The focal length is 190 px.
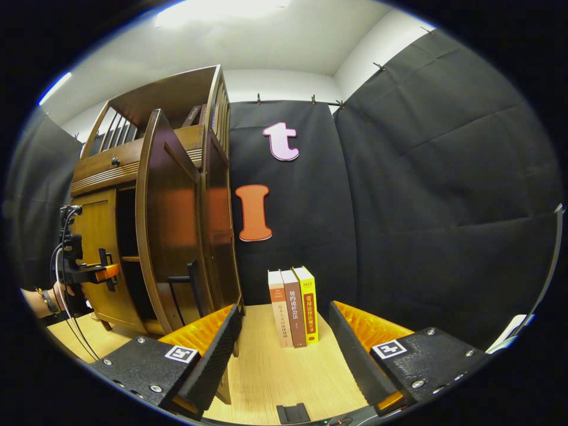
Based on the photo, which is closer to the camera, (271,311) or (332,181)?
(271,311)

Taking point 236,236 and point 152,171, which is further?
point 236,236

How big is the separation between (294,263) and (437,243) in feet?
2.350

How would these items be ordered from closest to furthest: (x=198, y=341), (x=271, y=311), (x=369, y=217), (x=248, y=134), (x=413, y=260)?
1. (x=198, y=341)
2. (x=413, y=260)
3. (x=271, y=311)
4. (x=369, y=217)
5. (x=248, y=134)

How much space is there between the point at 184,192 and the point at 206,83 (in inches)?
28.22

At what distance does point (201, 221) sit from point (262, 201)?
592 millimetres

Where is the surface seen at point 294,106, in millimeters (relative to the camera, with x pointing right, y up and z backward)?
(75, 838, -1126)

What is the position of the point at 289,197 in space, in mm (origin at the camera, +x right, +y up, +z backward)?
(31, 97, -1025)

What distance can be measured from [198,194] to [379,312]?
105.8 cm

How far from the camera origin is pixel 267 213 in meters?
1.001

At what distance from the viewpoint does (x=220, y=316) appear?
11.9 centimetres

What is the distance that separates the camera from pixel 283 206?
1016 mm

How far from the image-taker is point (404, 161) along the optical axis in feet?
2.262

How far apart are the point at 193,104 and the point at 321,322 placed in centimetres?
128.8

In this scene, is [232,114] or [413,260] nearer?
[413,260]

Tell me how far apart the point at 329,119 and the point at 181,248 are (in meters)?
1.268

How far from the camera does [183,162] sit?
0.260 meters

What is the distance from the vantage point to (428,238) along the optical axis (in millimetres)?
595

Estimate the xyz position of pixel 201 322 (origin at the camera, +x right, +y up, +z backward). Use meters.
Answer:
(-0.058, -0.087, -0.103)

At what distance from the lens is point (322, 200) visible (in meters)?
1.035

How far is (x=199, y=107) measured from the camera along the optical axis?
0.670m

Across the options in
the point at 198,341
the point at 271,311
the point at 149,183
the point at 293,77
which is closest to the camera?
the point at 198,341

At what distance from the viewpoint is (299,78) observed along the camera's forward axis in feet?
5.626
